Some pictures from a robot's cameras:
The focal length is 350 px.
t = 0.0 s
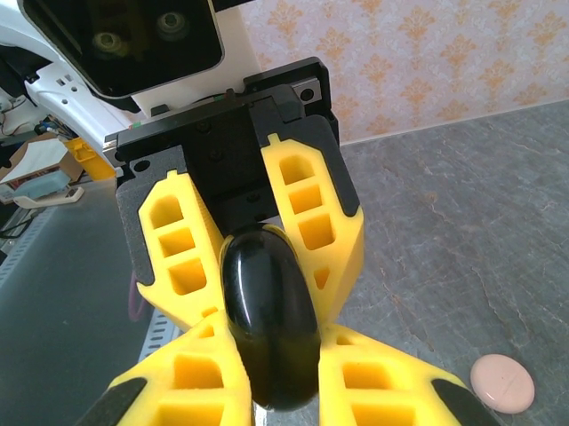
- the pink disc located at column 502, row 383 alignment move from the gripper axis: 190mm to the right; 200mm down
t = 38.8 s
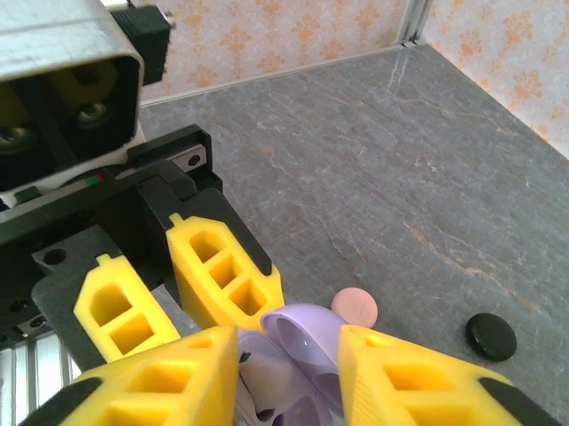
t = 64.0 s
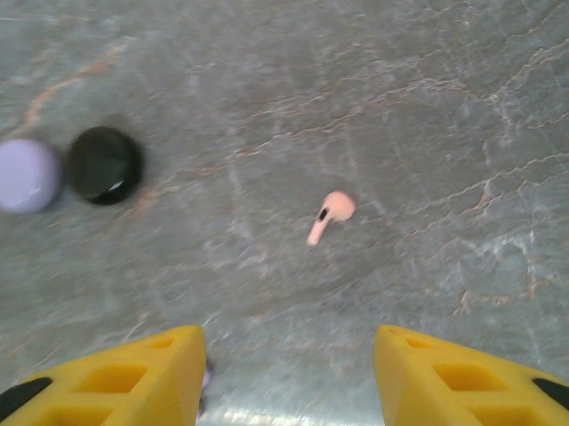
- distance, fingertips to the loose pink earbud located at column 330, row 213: 95mm
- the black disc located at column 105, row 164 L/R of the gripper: left
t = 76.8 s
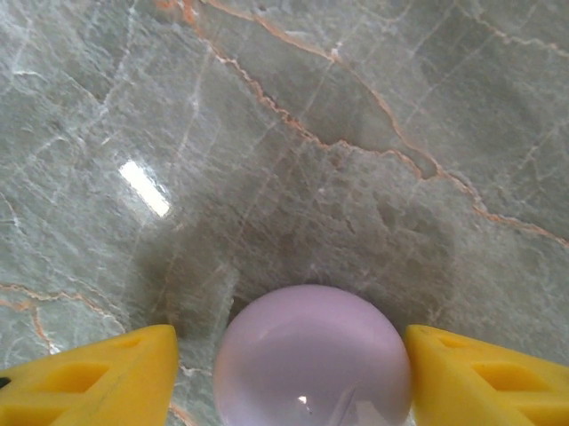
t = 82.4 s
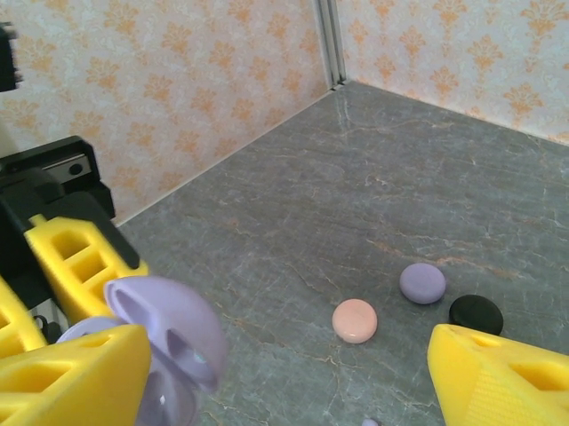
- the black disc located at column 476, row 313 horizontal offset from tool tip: 191mm to the right
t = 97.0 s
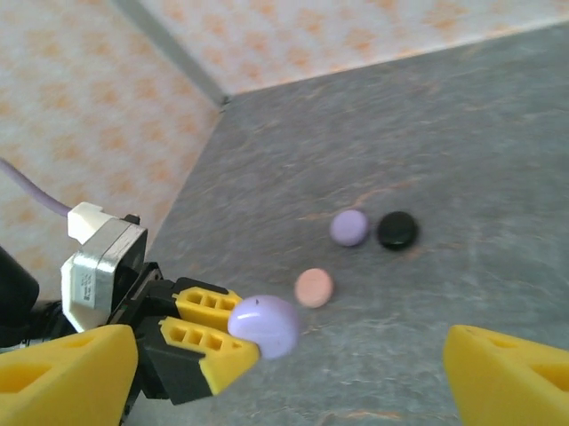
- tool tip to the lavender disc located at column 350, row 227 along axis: 320mm
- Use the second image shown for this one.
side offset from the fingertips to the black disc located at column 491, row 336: 210mm to the right
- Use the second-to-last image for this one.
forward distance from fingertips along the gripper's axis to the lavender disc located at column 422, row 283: 244mm
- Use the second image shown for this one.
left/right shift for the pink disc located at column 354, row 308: 69mm to the right
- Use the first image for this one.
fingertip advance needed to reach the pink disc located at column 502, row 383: 139mm
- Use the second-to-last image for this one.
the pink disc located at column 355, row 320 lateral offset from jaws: 72mm to the right
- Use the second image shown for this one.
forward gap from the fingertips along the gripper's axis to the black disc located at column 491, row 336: 194mm
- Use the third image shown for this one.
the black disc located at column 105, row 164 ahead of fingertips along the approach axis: 128mm
